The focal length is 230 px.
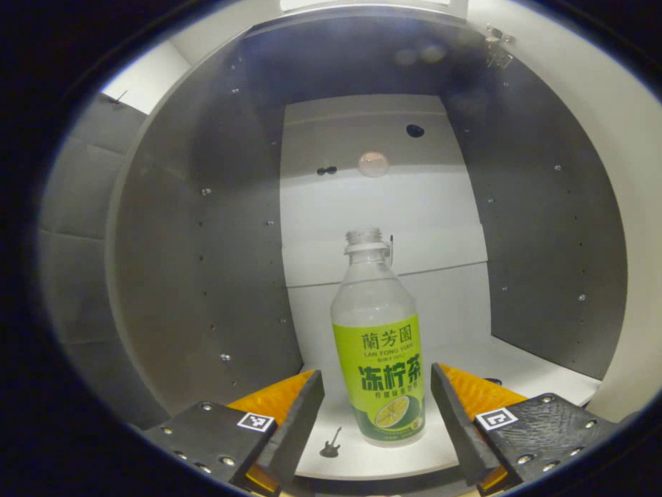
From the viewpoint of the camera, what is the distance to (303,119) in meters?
0.37

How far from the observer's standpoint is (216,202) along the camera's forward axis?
0.18 m

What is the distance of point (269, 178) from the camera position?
1.021ft

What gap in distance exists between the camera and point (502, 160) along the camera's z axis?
0.21 metres

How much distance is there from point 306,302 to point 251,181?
208 millimetres

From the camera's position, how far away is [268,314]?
0.835 ft

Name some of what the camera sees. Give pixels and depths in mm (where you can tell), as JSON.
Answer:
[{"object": "white cabinet floor", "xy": [529, 371], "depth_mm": 145}, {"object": "clear bottle", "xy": [380, 346]}, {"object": "white back panel", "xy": [379, 205], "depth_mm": 329}]

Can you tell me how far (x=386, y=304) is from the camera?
120mm

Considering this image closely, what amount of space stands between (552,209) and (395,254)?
224mm

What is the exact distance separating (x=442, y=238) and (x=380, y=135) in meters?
0.23

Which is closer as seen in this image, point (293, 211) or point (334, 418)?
point (334, 418)

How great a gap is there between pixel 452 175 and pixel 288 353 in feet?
1.33

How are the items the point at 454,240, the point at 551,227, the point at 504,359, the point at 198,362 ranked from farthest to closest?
the point at 454,240 > the point at 504,359 > the point at 551,227 > the point at 198,362

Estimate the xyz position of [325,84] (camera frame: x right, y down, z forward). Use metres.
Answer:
(-0.030, -0.348, 0.319)

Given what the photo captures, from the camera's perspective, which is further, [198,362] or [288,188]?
[288,188]

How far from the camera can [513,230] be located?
0.22m

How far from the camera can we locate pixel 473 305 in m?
0.29

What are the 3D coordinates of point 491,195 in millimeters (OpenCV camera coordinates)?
(229, -90, 259)
